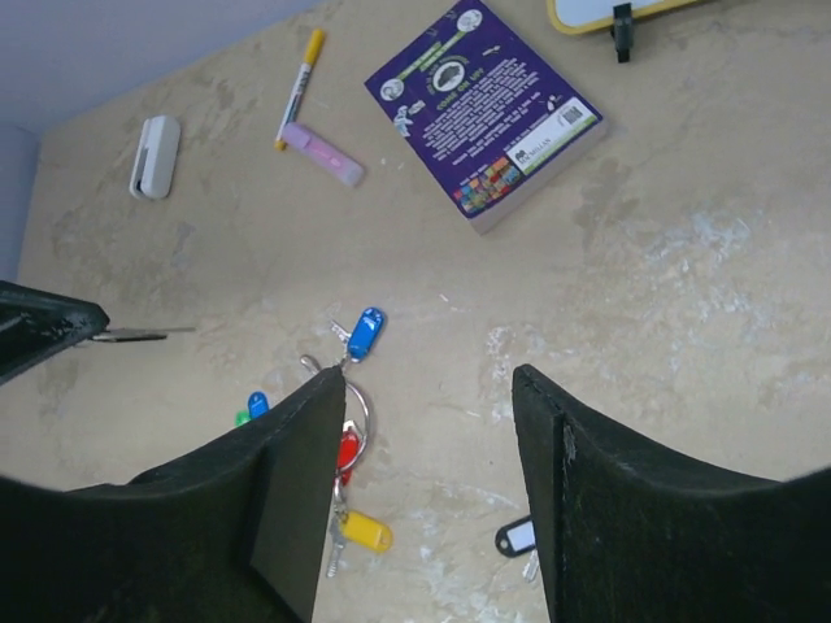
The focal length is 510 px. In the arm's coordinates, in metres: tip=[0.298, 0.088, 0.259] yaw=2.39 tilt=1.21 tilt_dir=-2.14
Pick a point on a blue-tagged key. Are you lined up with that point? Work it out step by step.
Blue-tagged key: pixel (370, 323)
Spot straight below the gripper: (575, 424)
Error right in the image ≈ -0.166 m
Error up in the image ≈ 0.093 m
Image right, in the arm's axes = (cos(yaw), sin(yaw)) = (cos(2.39), sin(2.39)) = (-0.731, 0.683)
Image up, in the arm's axes = (-sin(yaw), cos(yaw)) = (-0.683, -0.731)
Move = error right × image right + error up × image up = -0.166 × (-0.731, 0.683) + 0.093 × (-0.683, -0.731) = (0.058, -0.181) m
New position = tip + move = (0.298, 0.088) + (0.058, -0.181) = (0.356, -0.093) m
Distance to move = √(0.058² + (-0.181)²) = 0.190 m
Lined up (within 0.02 m)? 0.190 ≥ 0.02, so no
